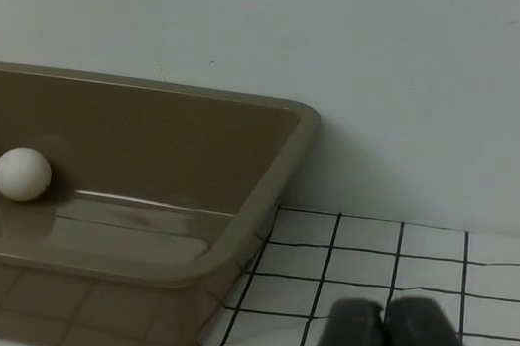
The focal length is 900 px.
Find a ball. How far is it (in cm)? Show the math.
Pixel: (21, 173)
Endpoints: (22, 148), (22, 201)
Size in pixels = 201 − 148 = 53 px
True size ≈ 4.1 cm
Distance = focal length × true size ÷ size in pixels = 900 × 4.1 ÷ 53 = 69.6 cm
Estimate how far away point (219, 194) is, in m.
0.69
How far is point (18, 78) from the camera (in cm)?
68.4
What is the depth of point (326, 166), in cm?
68.4
